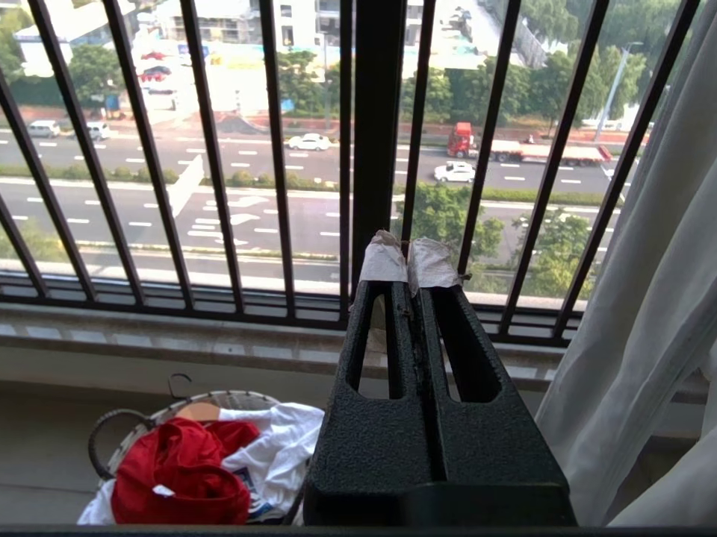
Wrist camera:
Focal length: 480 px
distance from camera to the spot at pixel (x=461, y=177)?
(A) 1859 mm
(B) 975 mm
(B) 975 mm
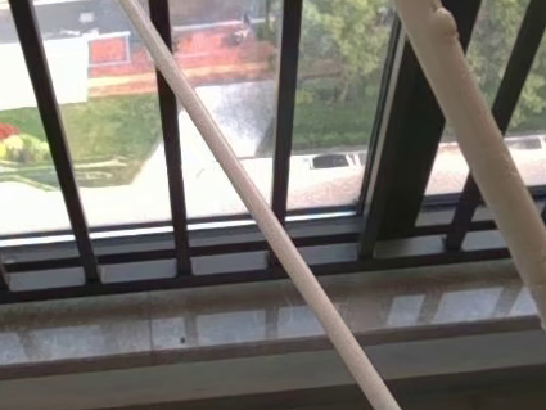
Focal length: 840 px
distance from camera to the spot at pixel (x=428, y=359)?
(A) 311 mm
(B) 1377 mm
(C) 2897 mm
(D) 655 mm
(B) 1377 mm
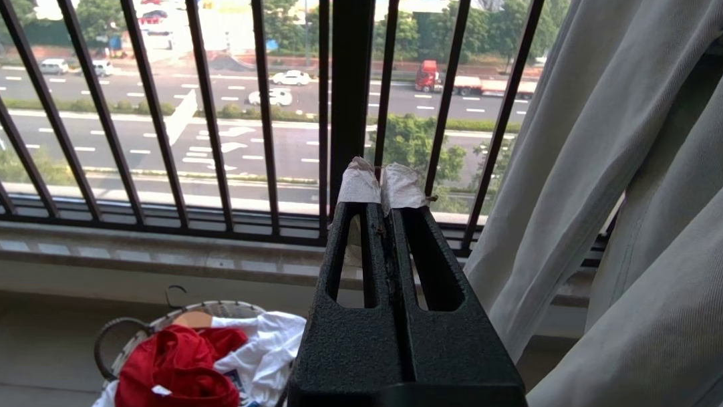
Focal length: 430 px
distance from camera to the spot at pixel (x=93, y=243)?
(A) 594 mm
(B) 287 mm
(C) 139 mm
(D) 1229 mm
(D) 1229 mm
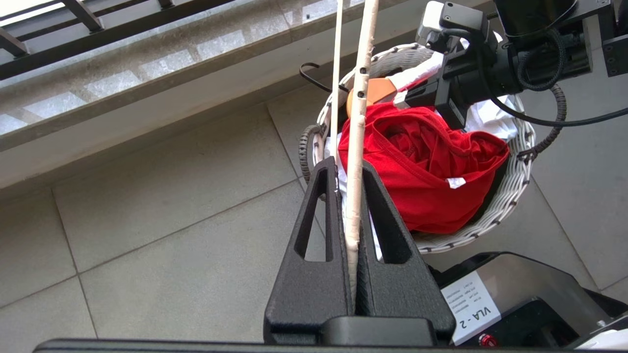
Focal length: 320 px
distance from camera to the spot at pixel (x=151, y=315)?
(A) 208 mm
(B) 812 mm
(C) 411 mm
(B) 812 mm
